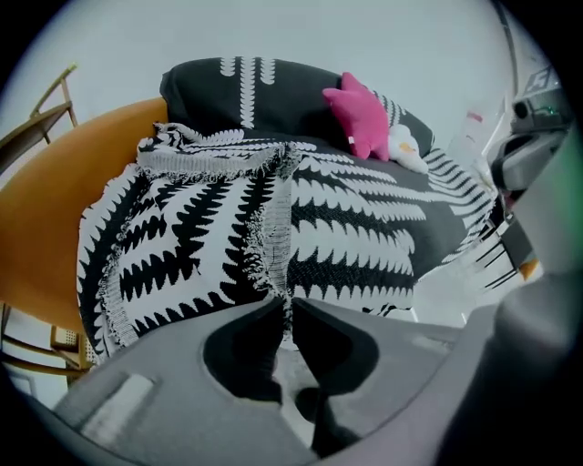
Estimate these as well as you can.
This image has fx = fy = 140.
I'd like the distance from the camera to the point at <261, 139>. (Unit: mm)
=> 371 mm
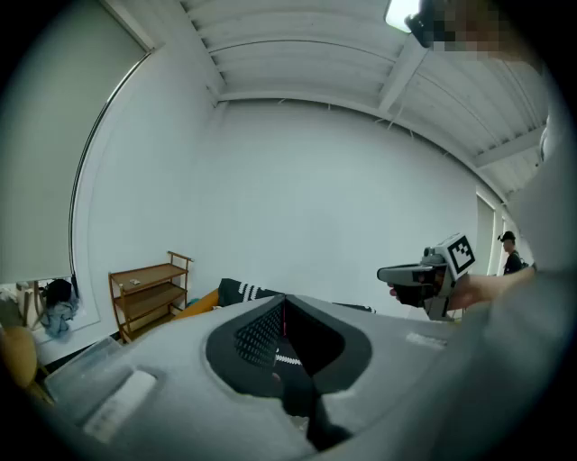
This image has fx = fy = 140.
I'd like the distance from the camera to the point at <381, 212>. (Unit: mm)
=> 1248 mm
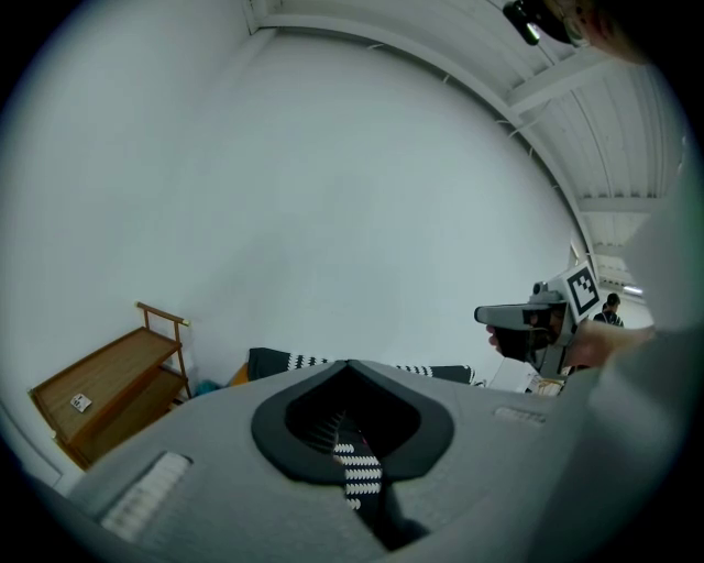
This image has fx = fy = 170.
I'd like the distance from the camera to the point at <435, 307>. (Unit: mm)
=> 944 mm
